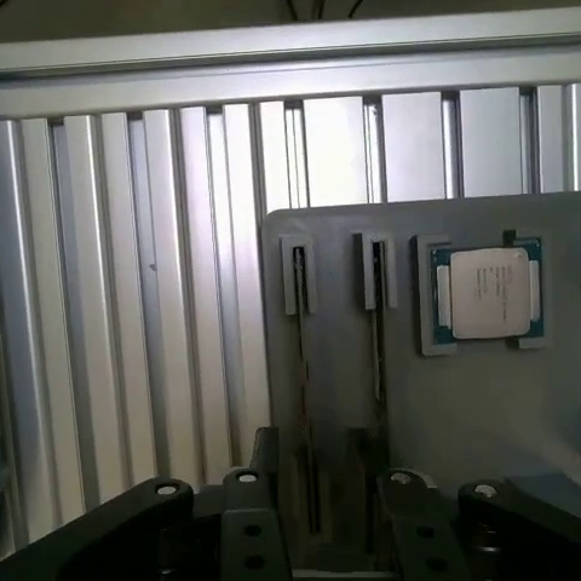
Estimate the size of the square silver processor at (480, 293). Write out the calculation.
Real span: about 4.8 cm
Edge pixels: (437, 295), (538, 291)
Apparent span = sqrt((538 - 437)^2 + (295 - 291)^2) = 101 px
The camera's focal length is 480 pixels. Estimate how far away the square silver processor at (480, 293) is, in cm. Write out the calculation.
Distance = focal length * real span / apparent span = 480 * 4.8 / 101 = 22.8 cm
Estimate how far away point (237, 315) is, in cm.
24.5
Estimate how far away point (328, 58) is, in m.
0.24
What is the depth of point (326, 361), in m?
0.24
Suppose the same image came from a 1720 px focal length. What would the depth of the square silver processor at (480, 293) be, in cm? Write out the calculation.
Distance = focal length * real span / apparent span = 1720 * 4.8 / 101 = 81.7 cm
